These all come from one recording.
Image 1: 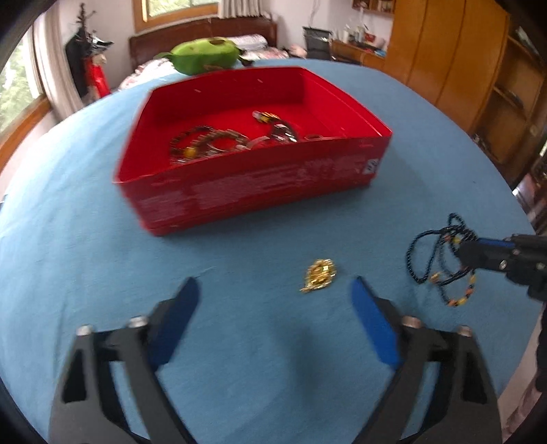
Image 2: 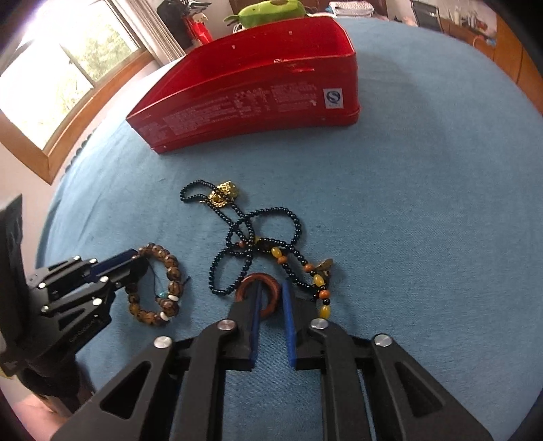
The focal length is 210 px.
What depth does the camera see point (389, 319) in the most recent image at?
~10.0 cm
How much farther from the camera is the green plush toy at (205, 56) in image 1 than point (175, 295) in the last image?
25.1 cm
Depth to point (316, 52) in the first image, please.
~172.9 cm
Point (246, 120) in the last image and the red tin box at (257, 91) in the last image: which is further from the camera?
Point (246, 120) in the last image
